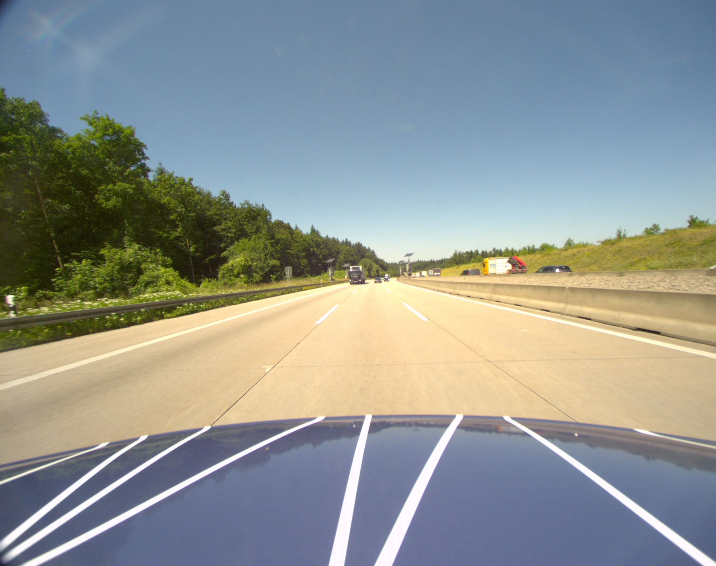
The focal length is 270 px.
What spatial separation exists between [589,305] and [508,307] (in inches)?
176

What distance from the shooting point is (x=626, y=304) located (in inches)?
274

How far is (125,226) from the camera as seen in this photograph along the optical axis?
34.2 meters

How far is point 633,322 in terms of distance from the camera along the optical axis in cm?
672

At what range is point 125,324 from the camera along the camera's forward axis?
995 cm

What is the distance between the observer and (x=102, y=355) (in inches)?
261

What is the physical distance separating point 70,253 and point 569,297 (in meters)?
46.3

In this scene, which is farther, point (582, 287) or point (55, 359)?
point (582, 287)

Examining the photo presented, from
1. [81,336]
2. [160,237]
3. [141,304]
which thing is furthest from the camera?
[160,237]

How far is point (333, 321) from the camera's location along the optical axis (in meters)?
10.3

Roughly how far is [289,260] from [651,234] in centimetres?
7262

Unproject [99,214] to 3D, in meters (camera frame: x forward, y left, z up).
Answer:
(31.64, 29.15, 7.71)

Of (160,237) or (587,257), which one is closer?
(587,257)

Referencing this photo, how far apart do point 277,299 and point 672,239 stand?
4555 cm

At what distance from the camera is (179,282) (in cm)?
1886

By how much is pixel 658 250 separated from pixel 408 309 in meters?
38.9

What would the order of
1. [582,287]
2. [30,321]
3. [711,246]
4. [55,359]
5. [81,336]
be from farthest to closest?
[711,246]
[582,287]
[81,336]
[30,321]
[55,359]

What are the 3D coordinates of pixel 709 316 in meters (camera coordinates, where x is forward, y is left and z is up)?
(5.13, -7.09, -0.68)

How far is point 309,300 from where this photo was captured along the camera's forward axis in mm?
20309

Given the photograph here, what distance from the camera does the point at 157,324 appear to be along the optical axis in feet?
36.4

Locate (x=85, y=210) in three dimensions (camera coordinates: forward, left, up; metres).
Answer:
(30.51, 29.55, 7.81)

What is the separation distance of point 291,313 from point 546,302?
440 inches

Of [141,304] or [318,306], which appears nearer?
[141,304]
